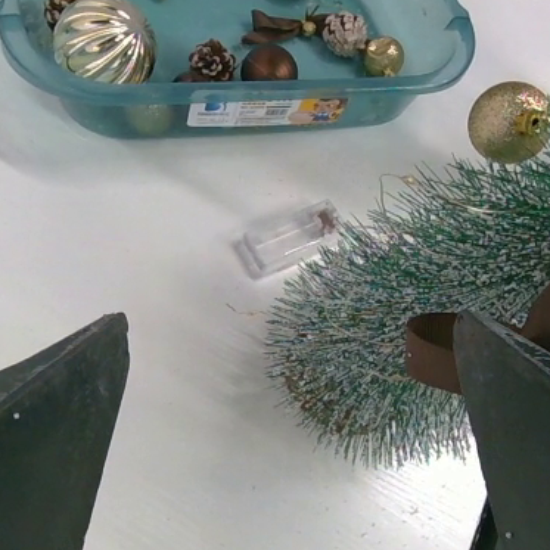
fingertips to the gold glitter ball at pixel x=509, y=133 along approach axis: 129 mm
